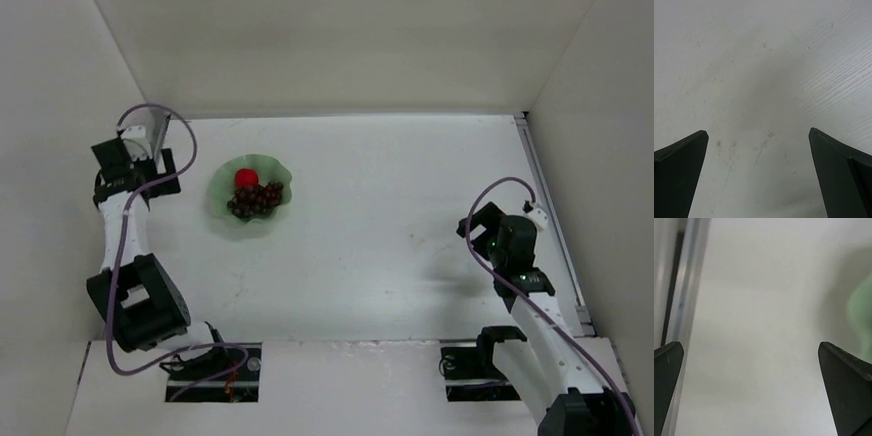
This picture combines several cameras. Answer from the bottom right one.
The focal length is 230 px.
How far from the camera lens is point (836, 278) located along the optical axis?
0.985 ft

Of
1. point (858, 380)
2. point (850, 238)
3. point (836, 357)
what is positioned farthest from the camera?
point (850, 238)

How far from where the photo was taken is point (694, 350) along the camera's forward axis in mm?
311

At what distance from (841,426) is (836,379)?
0.022 m

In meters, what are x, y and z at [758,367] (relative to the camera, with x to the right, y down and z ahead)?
(-0.006, 0.053, 0.310)

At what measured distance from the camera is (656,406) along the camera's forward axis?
0.114 metres

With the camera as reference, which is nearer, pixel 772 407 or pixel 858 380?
pixel 858 380

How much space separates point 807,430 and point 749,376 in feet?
0.346

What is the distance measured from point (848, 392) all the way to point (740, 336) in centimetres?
21.5

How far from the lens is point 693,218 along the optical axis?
0.980 feet

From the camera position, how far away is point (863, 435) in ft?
0.296

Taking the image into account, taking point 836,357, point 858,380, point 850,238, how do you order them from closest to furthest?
point 858,380
point 836,357
point 850,238

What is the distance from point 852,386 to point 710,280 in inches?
9.76

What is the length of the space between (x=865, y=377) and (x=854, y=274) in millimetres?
241

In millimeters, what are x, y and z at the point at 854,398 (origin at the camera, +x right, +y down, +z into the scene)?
(38, 30, 97)

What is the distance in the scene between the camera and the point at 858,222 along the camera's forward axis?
0.969 ft

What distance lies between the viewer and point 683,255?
0.303 meters

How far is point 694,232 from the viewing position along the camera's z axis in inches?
11.84

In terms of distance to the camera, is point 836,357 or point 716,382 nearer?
point 836,357

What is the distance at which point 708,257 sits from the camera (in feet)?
0.994

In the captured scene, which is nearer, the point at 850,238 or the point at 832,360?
the point at 832,360

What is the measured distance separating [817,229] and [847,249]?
4.6 centimetres

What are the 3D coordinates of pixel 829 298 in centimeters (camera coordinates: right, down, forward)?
(8.5, -3.6, 30.2)
